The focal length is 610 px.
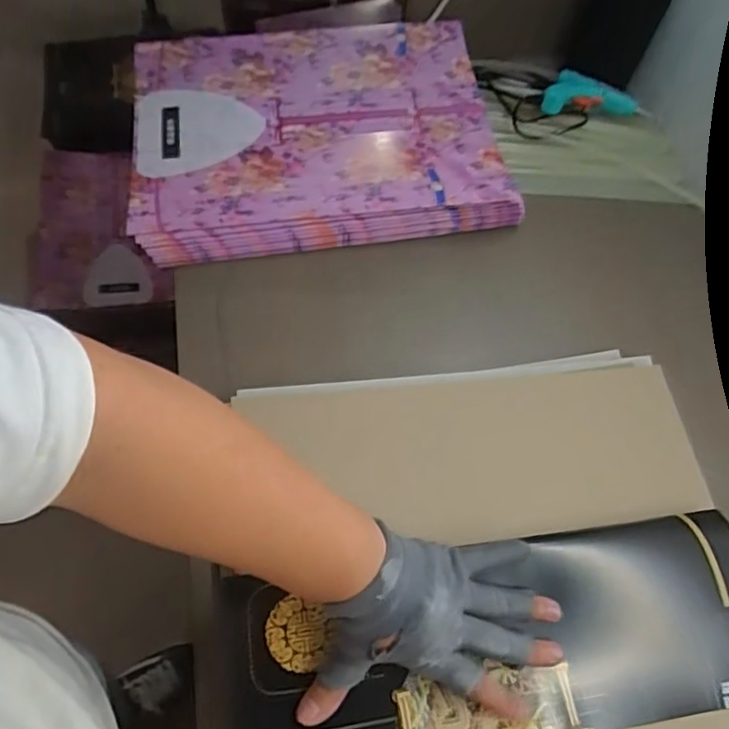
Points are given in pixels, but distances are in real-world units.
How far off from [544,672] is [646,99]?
704mm

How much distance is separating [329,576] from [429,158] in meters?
0.473

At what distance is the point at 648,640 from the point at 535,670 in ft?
0.289

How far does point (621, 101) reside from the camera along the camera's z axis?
746 millimetres

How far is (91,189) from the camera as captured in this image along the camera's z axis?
1297 millimetres

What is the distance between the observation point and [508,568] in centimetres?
45.6

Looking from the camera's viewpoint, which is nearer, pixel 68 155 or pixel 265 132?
pixel 265 132

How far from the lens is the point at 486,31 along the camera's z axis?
78.4 cm

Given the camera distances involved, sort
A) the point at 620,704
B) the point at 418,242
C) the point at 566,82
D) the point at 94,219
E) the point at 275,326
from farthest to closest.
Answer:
the point at 94,219 > the point at 566,82 > the point at 418,242 > the point at 275,326 > the point at 620,704

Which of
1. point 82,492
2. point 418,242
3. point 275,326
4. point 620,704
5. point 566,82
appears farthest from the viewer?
point 566,82

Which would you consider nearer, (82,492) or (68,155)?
(82,492)

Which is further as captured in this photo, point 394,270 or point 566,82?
point 566,82

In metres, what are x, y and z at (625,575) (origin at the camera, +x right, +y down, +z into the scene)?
(0.198, 0.160, 0.461)

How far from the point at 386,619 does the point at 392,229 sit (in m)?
0.398

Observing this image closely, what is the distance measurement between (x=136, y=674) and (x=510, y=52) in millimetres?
1124

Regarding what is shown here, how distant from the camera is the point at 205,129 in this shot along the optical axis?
67.5 centimetres

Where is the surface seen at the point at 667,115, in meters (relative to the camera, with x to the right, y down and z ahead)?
(0.391, -0.321, 0.784)

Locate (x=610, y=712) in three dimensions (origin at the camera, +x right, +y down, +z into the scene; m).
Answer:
(0.174, 0.246, 0.428)

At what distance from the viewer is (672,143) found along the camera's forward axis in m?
0.758

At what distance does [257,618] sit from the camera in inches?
17.01

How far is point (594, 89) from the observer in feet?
2.424

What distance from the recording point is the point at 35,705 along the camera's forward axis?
323mm

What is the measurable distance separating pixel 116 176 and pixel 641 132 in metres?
1.046
